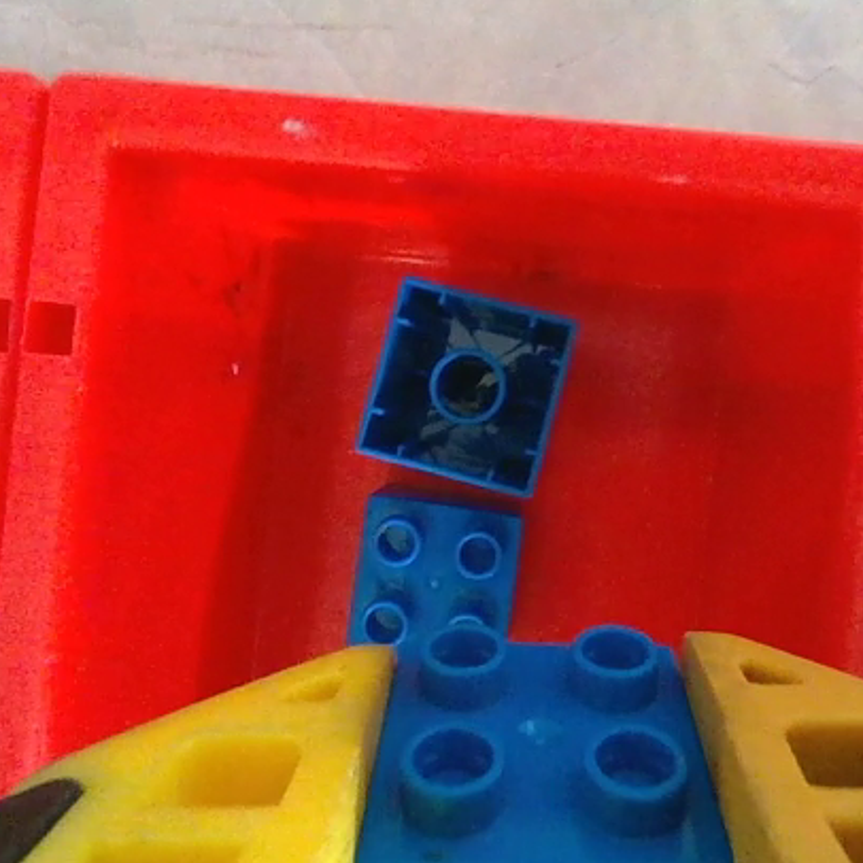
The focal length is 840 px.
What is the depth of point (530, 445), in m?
0.14
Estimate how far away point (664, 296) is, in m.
0.18
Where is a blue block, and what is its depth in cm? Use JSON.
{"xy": [475, 368], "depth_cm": 14.7}
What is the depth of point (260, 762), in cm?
7.0
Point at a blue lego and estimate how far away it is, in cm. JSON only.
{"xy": [436, 560], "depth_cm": 16.5}
